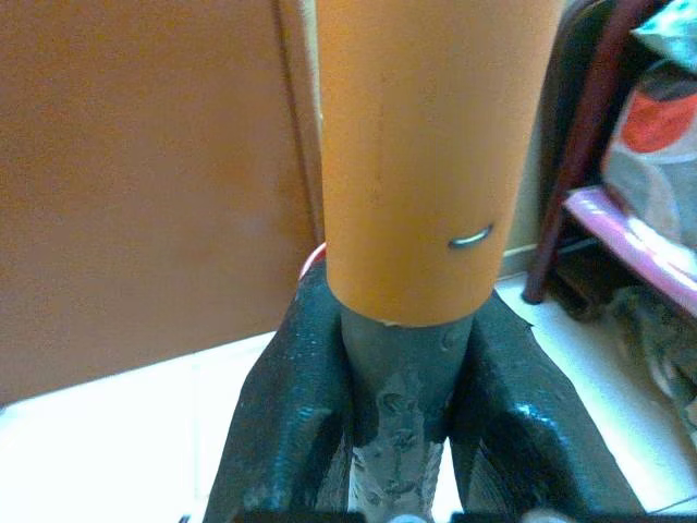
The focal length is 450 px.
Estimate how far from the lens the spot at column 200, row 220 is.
82.2 centimetres
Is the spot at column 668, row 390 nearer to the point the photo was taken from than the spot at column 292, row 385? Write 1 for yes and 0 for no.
0
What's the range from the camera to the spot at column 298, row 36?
68.5 centimetres
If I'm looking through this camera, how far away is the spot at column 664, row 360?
82.8 centimetres
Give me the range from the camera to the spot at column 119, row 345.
94.1 centimetres
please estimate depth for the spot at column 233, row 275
91.6 centimetres
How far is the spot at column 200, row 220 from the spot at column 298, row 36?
36.3 centimetres
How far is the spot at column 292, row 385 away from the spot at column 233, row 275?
88.9 centimetres
